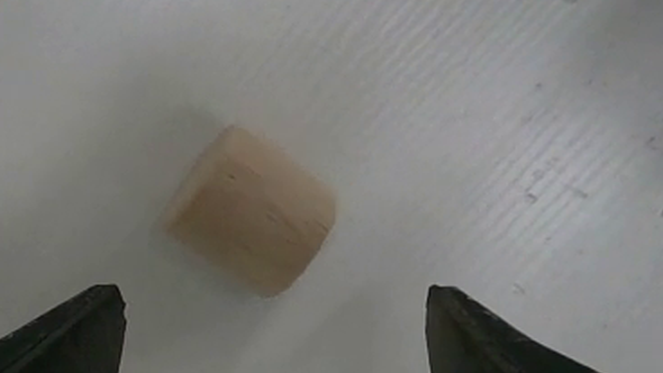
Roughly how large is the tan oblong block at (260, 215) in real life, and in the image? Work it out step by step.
Physical size ≈ 3.5 cm
Edges: (193, 171), (316, 252)
Size in pixels = √((316 - 193)² + (252 - 171)²) = 147 px
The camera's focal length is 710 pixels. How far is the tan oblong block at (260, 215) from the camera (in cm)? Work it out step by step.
Distance = focal length × physical size / size in pixels = 710 × 3.5 / 147 = 16.9 cm
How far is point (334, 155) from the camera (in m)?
0.175
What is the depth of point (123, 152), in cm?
16.8
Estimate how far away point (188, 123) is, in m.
0.168
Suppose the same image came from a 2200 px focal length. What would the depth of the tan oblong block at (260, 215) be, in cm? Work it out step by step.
Distance = focal length × physical size / size in pixels = 2200 × 3.5 / 147 = 52.4 cm
